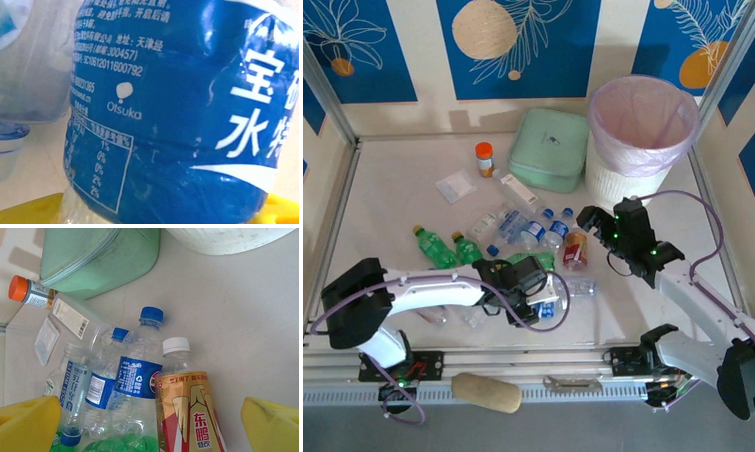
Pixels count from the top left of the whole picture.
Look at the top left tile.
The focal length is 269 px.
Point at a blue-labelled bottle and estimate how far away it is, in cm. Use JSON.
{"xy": [179, 113], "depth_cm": 5.4}
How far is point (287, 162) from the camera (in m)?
0.121
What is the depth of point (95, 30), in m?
0.063
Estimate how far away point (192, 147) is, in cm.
5.4
